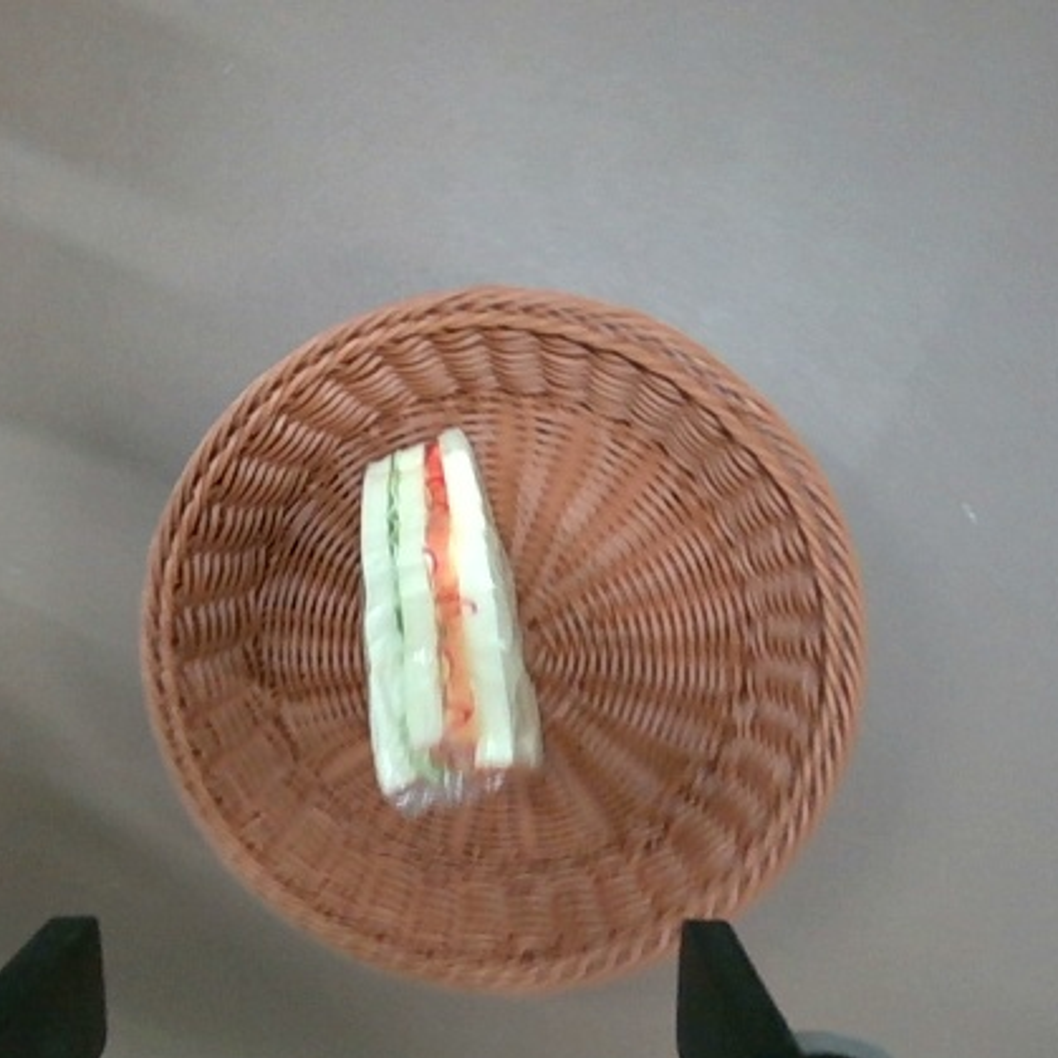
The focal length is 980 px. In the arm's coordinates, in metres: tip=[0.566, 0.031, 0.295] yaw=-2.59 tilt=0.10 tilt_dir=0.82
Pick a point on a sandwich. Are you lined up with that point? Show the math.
Sandwich: pixel (448, 617)
Going straight down, the gripper lands at: (481, 672)
Gap right in the image ≈ -0.013 m
Gap up in the image ≈ 0.016 m
Image right, in the arm's axes = (cos(yaw), sin(yaw)) = (cos(-2.59), sin(-2.59)) = (-0.852, -0.524)
Image up, in the arm's axes = (-sin(yaw), cos(yaw)) = (0.524, -0.852)
Move = gap right · image right + gap up · image up = -0.013 · (-0.852, -0.524) + 0.016 · (0.524, -0.852) = (0.019, -0.007) m
New position = tip + move = (0.566, 0.031) + (0.019, -0.007) = (0.585, 0.024) m
Length of the move = √(0.019² + (-0.007)²) = 0.02025 m
Lined up (within 0.02 m)? 0.02025 ≥ 0.02, so no
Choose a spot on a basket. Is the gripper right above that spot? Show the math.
Basket: pixel (718, 632)
Going straight down, the gripper lands at: (481, 672)
Gap right in the image ≈ 0.096 m
Gap up in the image ≈ -0.006 m (as if seen from straight overhead; perspective puts the point's pixel above the landing spot)
Image right, in the arm's axes = (cos(yaw), sin(yaw)) = (cos(-2.59), sin(-2.59)) = (-0.852, -0.524)
Image up, in the arm's axes = (-sin(yaw), cos(yaw)) = (0.524, -0.852)
Move = gap right · image right + gap up · image up = 0.096 · (-0.852, -0.524) + (-0.006) · (0.524, -0.852) = (-0.085, -0.045) m
New position = tip + move = (0.566, 0.031) + (-0.085, -0.045) = (0.481, -0.014) m
Length of the move = √((-0.085)² + (-0.045)²) = 0.096 m
Lined up (within 0.02 m)? 0.096 ≥ 0.02, so no
